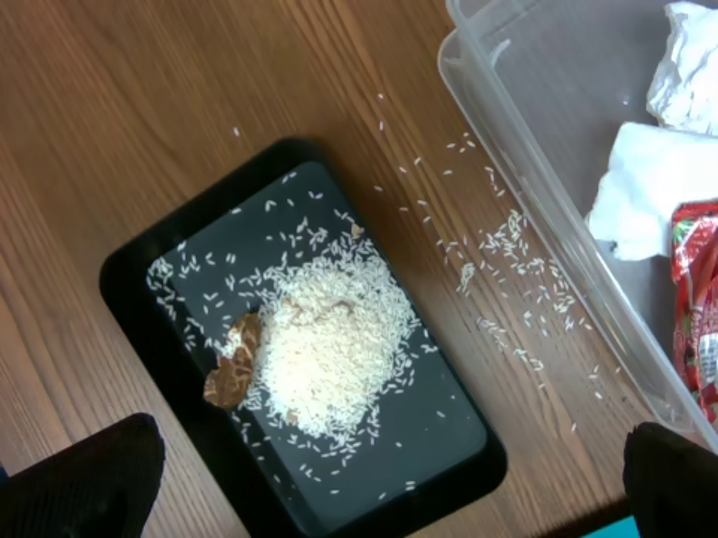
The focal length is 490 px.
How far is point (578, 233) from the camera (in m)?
0.270
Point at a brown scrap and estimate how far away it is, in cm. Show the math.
Pixel: (231, 374)
Edges: (217, 407), (255, 312)
Apparent size = sqrt((255 - 217)**2 + (407 - 312)**2) = 102 px
Actual size ~ 7.2 cm
Distance = focal length * actual size / apparent size = 490 * 7.2 / 102 = 34.6 cm
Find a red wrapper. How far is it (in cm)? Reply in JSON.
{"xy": [703, 286], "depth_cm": 29.5}
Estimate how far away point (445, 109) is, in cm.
34.2
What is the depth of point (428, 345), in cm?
35.4
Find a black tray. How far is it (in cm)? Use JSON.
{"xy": [442, 447], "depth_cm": 36.0}
